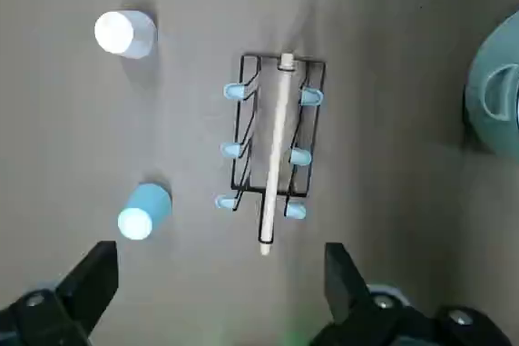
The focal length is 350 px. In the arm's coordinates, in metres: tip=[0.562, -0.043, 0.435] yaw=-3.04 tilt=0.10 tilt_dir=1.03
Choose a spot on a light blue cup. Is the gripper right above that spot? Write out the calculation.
Light blue cup: pixel (148, 205)
Where the gripper would land: (256, 110)
Offset right in the picture ~ -0.167 m
Offset up in the picture ~ -0.142 m
Picture right, in the arm's axes = (cos(yaw), sin(yaw)) = (cos(-3.04), sin(-3.04)) = (-0.995, -0.101)
Picture up, in the arm's axes = (-sin(yaw), cos(yaw)) = (0.101, -0.995)
Move = offset right * picture right + offset up * picture up = -0.167 * (-0.995, -0.101) + (-0.142) * (0.101, -0.995) = (0.152, 0.158) m
New position = tip + move = (0.562, -0.043) + (0.152, 0.158) = (0.714, 0.115) m
Distance to move = sqrt(0.152**2 + 0.158**2) = 0.219 m
Lined up (within 0.02 m)? 0.219 >= 0.02, so no
